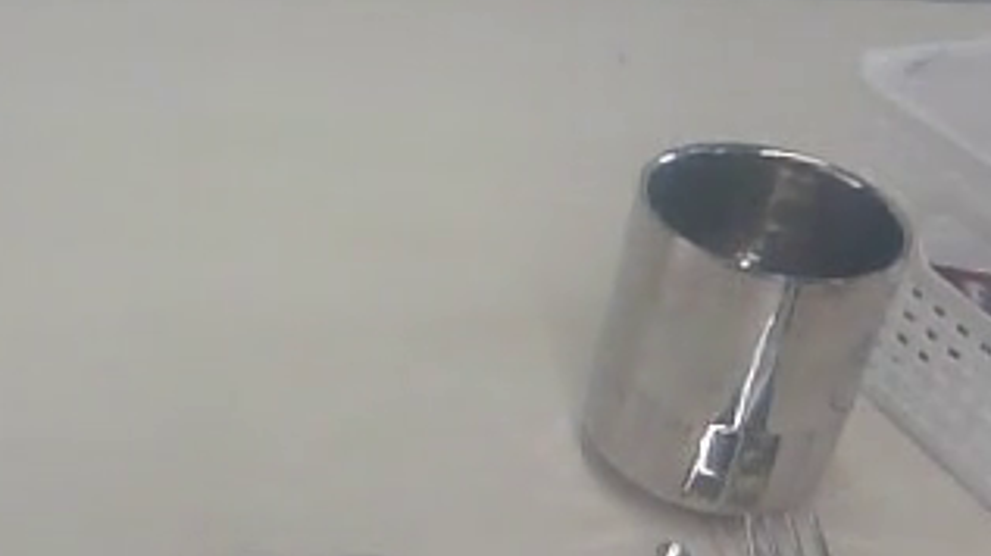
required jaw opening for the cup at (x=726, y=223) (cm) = 6.3
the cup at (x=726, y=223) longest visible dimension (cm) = 9.9
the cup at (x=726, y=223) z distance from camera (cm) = 42.3
